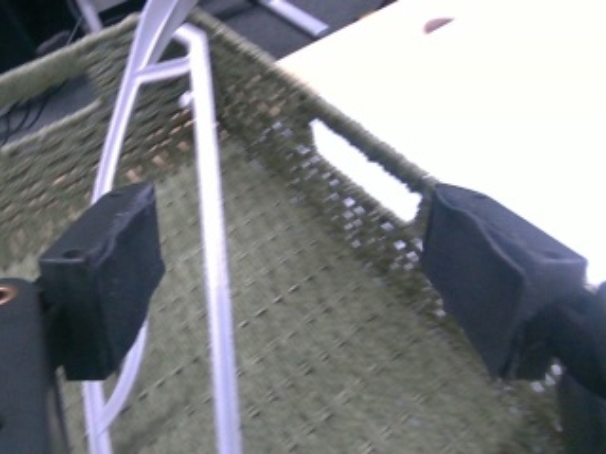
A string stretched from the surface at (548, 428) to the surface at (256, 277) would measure 0.186 meters.
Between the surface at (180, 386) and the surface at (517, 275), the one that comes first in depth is the surface at (517, 275).
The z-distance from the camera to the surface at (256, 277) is 0.287 meters.
